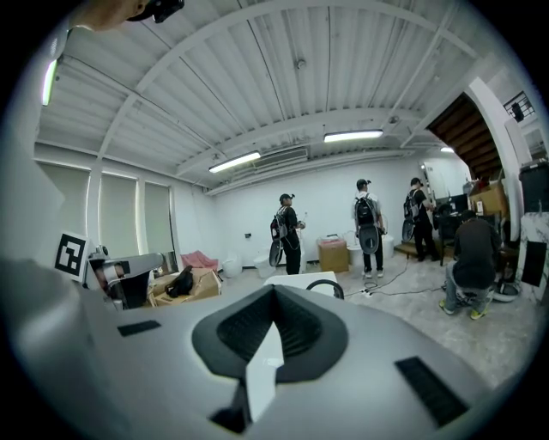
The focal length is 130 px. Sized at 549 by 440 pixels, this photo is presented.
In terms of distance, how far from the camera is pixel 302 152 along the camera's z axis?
2680 mm

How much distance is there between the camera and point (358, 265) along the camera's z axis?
251.7 centimetres

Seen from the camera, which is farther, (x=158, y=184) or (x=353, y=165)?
(x=353, y=165)

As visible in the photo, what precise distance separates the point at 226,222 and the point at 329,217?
3166 millimetres

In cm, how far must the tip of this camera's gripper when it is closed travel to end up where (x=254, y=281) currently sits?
318.5

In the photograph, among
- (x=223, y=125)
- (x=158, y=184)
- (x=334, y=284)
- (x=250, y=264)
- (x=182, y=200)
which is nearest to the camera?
(x=334, y=284)

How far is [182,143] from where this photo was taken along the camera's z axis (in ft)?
6.296

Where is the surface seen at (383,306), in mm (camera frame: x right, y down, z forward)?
(1321, 1069, 1133)

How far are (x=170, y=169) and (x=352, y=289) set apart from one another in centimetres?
436.0

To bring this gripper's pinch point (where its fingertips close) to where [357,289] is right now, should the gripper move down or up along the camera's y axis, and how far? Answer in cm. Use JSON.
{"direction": "down", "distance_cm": 103.4}

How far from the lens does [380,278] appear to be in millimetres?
1757

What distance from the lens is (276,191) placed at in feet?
12.053

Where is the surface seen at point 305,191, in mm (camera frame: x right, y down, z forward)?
(832, -782, 3472)

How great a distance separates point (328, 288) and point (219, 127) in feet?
8.920

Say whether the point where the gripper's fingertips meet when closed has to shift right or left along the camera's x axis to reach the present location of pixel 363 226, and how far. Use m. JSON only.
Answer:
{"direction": "right", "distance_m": 1.441}

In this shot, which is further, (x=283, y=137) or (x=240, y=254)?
(x=240, y=254)

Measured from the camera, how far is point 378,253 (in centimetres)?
180.2

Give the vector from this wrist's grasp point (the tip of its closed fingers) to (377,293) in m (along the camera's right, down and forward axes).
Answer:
(1.451, 1.001, 1.305)

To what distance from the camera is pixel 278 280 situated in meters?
1.384

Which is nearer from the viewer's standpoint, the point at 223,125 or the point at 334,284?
the point at 334,284

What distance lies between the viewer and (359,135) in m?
1.895

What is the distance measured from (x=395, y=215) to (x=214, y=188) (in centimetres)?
551.5

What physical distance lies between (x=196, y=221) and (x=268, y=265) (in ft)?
7.718

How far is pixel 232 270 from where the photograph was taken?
3.348 meters

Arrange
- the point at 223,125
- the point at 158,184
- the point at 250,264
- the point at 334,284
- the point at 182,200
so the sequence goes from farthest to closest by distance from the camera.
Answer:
the point at 250,264, the point at 182,200, the point at 158,184, the point at 223,125, the point at 334,284

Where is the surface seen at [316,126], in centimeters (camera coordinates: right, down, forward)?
(78.8, -180.9, 214.5)

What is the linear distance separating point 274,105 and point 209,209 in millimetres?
3423
